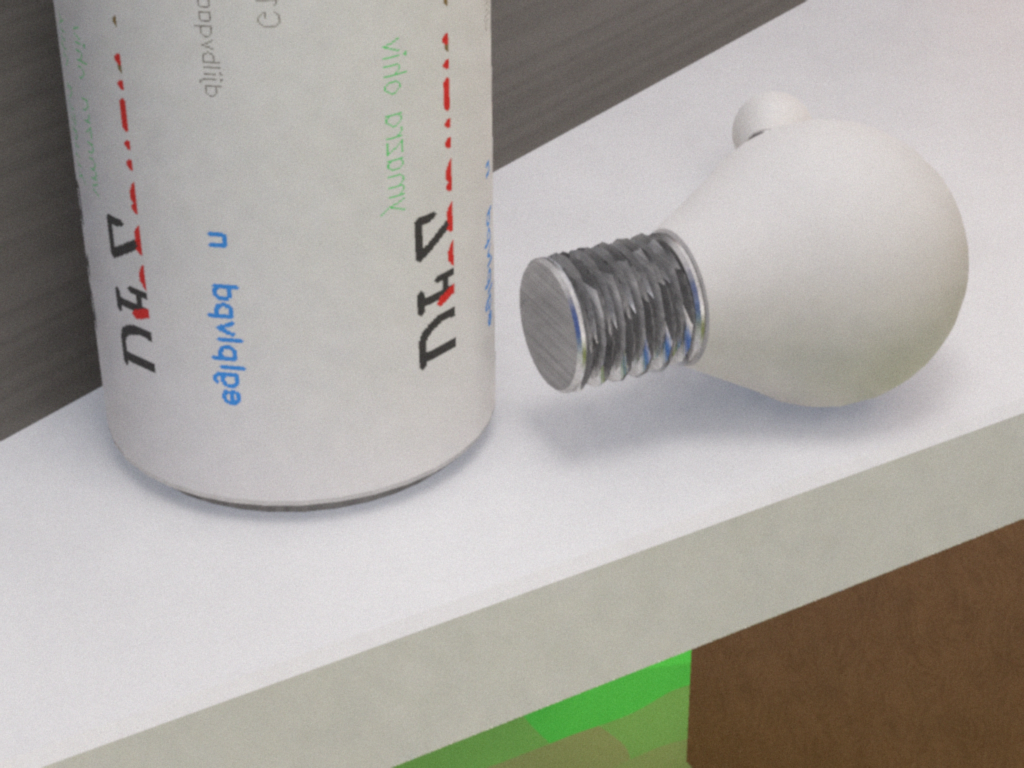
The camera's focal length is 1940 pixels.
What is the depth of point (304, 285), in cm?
32.0
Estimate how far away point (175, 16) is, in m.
0.30
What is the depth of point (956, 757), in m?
1.13
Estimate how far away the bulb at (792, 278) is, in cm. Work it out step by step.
True size: about 7.2 cm
Edges: (610, 380), (950, 192)
Size in the image = sqrt((950 - 610)^2 + (380 - 192)^2) = 389 px
Depth = focal length * true size / size in the image = 1940 * 7.2 / 389 = 35.9 cm
